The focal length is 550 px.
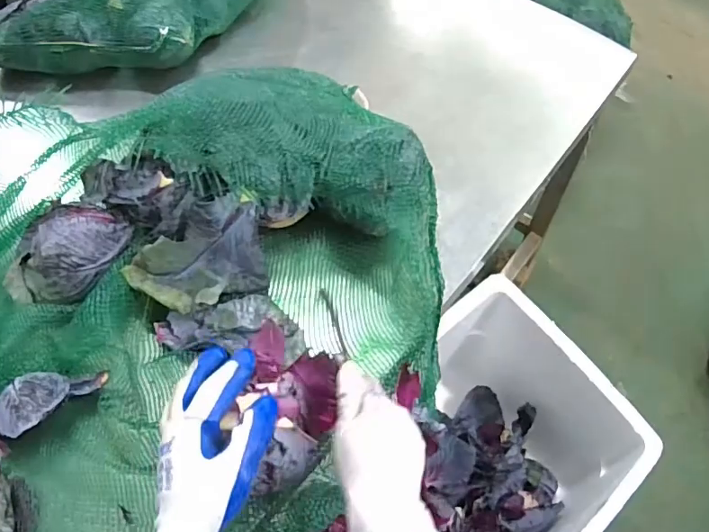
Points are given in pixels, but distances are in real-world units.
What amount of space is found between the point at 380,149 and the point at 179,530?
1.370 feet

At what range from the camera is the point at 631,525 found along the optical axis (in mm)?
1228

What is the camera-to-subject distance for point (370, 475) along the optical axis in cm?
38.4

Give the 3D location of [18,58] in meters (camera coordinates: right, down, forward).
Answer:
(-0.616, -0.432, 0.866)

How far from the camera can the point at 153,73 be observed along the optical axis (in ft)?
2.95

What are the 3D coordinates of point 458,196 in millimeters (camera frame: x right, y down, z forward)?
(138, -94, 723)

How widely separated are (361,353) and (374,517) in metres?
0.23

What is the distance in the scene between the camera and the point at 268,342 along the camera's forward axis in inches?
19.55

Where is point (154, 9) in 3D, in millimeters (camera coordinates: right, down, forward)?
(-310, -436, 799)

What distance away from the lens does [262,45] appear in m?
0.96

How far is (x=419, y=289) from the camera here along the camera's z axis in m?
0.58

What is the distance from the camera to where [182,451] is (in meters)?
0.37

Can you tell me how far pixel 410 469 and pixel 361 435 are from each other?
1.99 inches

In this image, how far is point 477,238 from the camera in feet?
2.23

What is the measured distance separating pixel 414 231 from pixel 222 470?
31.9 centimetres

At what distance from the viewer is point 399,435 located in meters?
0.42

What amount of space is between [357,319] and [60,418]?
0.34 meters
